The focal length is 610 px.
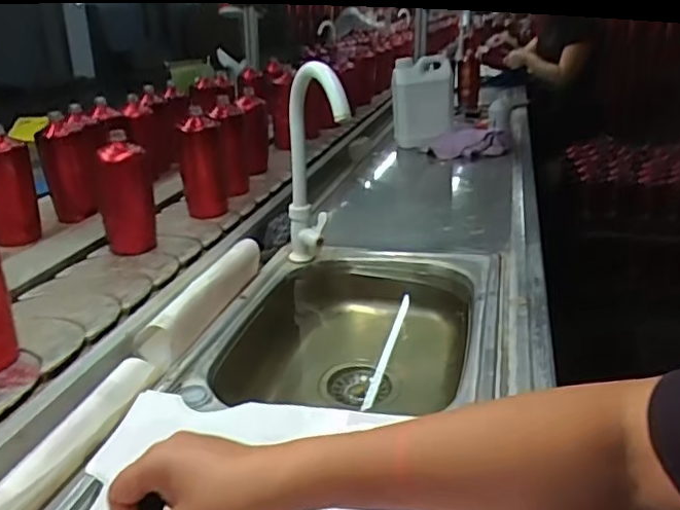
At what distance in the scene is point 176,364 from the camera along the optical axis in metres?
0.693

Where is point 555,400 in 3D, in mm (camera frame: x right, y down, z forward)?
(133, 90, 384)

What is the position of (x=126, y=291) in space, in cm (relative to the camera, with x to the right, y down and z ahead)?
(-30.2, 5.2, 84.7)

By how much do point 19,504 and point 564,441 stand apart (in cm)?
41.4

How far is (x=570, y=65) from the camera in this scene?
6.915ft

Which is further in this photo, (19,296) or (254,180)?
(254,180)

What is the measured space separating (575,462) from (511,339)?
339 millimetres

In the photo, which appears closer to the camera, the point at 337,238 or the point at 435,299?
the point at 435,299

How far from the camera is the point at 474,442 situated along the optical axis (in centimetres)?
38.4

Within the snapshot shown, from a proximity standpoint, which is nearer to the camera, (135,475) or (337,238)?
(135,475)

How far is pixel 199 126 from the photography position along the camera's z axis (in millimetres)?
1162

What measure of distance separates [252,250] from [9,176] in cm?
48.1

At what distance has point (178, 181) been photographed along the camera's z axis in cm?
122.9

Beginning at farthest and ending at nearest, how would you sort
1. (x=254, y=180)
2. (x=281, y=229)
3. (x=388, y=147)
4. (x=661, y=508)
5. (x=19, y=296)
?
(x=388, y=147), (x=254, y=180), (x=281, y=229), (x=19, y=296), (x=661, y=508)

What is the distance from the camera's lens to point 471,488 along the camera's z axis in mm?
388

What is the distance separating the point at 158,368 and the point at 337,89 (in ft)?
1.361

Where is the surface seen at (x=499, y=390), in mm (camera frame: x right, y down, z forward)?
(159, 136, 620)

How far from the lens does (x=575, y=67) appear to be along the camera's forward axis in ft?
7.015

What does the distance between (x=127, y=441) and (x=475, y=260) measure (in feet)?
1.935

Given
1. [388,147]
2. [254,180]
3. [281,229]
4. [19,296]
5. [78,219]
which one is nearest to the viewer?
[19,296]

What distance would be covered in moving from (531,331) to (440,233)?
0.403m

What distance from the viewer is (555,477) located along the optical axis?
1.238 ft

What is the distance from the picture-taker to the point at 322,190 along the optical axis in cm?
191.2
